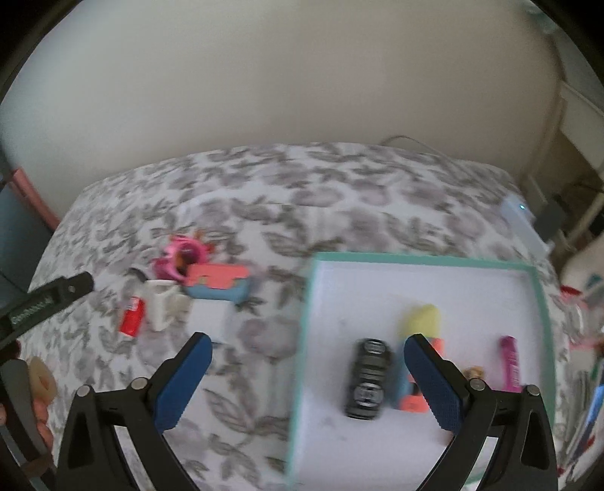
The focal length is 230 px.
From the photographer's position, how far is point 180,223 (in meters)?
0.323

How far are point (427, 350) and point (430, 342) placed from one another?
115mm

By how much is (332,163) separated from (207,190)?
0.214m

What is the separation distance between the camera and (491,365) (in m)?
0.171

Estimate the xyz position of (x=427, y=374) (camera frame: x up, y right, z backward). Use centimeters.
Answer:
(-4.5, 5.0, -7.9)

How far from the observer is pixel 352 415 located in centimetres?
15.7

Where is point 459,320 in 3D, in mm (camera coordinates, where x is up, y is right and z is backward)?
(-58, 163, -203)

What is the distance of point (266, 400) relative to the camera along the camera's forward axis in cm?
19.0

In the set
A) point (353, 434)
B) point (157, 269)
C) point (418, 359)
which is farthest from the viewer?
point (157, 269)

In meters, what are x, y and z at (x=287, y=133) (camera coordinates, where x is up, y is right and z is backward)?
(0.265, -0.036, -0.409)

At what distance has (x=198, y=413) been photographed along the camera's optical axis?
0.184m

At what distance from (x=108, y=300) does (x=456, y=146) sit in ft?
2.266

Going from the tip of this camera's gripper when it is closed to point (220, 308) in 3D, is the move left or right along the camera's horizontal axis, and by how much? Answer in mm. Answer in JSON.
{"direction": "left", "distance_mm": 84}

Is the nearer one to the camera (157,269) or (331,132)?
(157,269)

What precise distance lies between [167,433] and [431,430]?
269 millimetres

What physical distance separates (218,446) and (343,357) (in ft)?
0.514

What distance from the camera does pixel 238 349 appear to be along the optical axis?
0.714 ft

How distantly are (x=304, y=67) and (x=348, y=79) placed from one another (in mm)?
81

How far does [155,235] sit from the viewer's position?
0.318 metres

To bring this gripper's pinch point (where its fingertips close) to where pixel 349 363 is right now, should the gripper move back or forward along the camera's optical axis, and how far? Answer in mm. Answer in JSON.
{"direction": "forward", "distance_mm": 70}

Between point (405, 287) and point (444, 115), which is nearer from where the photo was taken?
point (405, 287)

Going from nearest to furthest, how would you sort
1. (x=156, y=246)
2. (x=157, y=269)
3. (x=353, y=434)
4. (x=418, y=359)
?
(x=418, y=359) → (x=353, y=434) → (x=157, y=269) → (x=156, y=246)

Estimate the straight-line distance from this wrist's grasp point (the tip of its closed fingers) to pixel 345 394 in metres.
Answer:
0.101

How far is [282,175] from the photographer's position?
346 mm

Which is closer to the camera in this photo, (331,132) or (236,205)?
(236,205)

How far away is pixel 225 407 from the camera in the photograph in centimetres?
18.7

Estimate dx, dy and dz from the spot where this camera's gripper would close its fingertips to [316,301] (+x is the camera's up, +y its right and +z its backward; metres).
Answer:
(0.001, 0.010, -0.102)
